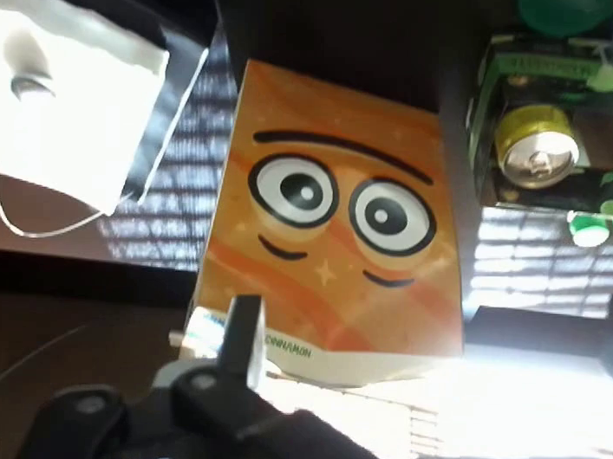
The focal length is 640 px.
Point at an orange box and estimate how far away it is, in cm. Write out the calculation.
Location: (331, 231)
Endpoints: (217, 206), (457, 260)
Size in pixels = √((457 − 217)² + (260 − 206)²) = 246 px
Physical size ≈ 18.5 cm
Distance from the camera = focal length × physical size ÷ size in pixels = 640 × 18.5 ÷ 246 = 48.1 cm
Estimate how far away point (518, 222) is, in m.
0.729
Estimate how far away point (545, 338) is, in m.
1.450
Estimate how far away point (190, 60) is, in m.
0.544
